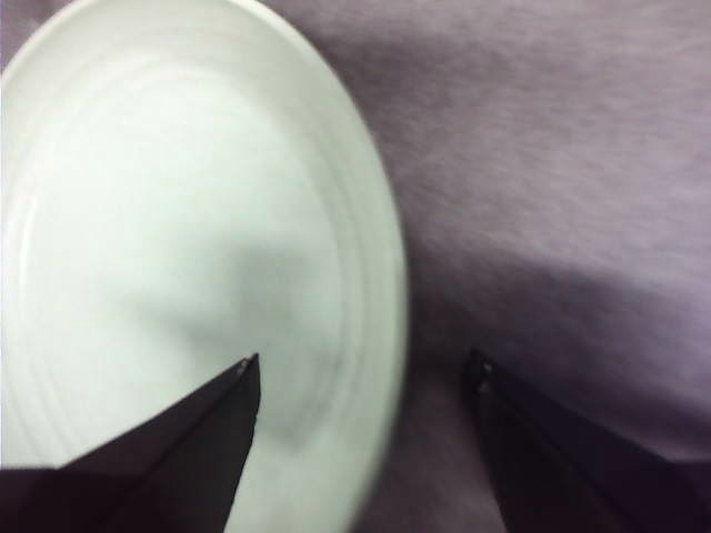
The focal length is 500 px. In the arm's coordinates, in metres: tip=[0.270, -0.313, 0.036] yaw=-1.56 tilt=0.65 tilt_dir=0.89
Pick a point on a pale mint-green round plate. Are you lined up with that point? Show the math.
Pale mint-green round plate: pixel (201, 221)
Where the gripper would land if lowered straight down: (395, 378)
Gap right in the image: about -0.070 m
Gap up in the image: about 0.048 m
Image right, in the arm's axes = (cos(yaw), sin(yaw)) = (cos(-1.56), sin(-1.56)) = (0.011, -1.000)
Image up, in the arm's axes = (-sin(yaw), cos(yaw)) = (1.000, 0.011)
Move = gap right * image right + gap up * image up = -0.070 * (0.011, -1.000) + 0.048 * (1.000, 0.011) = (0.047, 0.071) m
New position = tip + move = (0.270, -0.313) + (0.047, 0.071) = (0.317, -0.242) m
Distance to move = sqrt(0.047^2 + 0.071^2) = 0.085 m
Lined up (within 0.02 m)? 0.085 >= 0.02, so no
